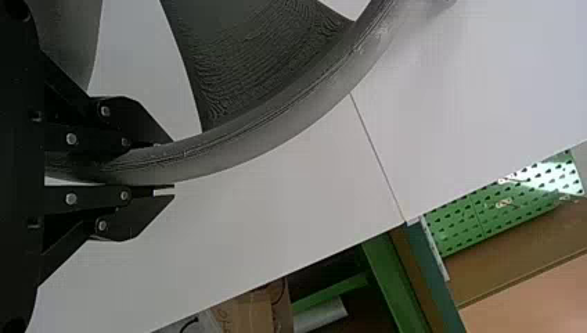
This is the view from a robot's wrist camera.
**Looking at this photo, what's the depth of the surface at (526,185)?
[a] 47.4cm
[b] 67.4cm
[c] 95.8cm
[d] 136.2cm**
d

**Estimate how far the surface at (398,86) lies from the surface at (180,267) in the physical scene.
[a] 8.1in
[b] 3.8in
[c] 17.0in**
c

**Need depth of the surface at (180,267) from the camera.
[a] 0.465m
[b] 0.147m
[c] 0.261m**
a

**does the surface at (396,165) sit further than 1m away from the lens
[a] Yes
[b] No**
b

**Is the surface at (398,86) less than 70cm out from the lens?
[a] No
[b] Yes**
b

